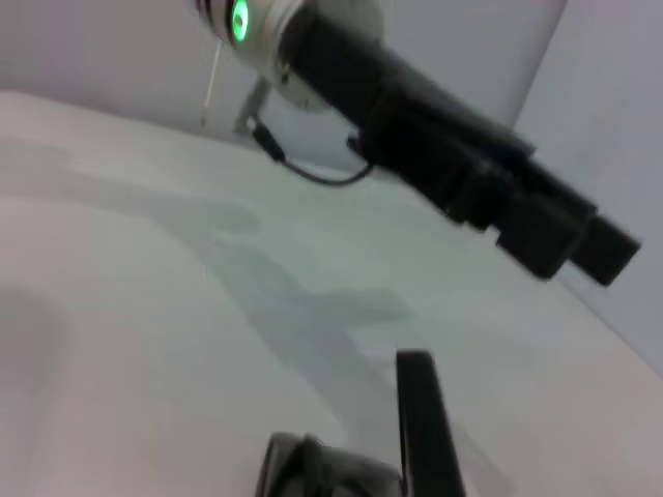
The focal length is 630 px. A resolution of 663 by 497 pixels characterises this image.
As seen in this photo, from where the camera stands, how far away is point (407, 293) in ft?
1.779

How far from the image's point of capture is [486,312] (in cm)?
55.7

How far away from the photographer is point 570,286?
2.117ft

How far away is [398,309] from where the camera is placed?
20.17 inches

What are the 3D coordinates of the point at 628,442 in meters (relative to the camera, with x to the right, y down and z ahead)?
(0.200, 0.133, 0.437)

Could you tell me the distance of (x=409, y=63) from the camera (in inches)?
29.12

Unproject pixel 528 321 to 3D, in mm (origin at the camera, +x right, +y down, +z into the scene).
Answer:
(171, 64, 566)

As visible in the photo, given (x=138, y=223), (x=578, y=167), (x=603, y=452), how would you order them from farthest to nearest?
(x=578, y=167) > (x=138, y=223) > (x=603, y=452)

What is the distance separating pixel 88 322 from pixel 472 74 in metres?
0.562

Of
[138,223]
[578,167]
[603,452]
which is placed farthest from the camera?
[578,167]

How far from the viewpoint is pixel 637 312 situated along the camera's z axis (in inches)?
21.96

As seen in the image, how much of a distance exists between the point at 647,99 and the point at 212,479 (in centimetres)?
51.1

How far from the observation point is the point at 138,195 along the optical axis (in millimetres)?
541

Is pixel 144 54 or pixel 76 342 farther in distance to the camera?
pixel 144 54

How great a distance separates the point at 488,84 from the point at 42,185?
0.521 metres

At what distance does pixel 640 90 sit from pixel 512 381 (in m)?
0.319

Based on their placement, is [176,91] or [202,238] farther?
[176,91]

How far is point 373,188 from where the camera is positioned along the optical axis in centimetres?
76.7

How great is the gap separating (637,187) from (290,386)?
0.388 m

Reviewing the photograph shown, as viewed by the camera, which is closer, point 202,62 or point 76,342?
point 76,342

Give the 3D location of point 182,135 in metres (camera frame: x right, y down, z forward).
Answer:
(-0.177, -0.132, 0.717)

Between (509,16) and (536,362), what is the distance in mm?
432

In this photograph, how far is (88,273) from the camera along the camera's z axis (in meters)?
0.411
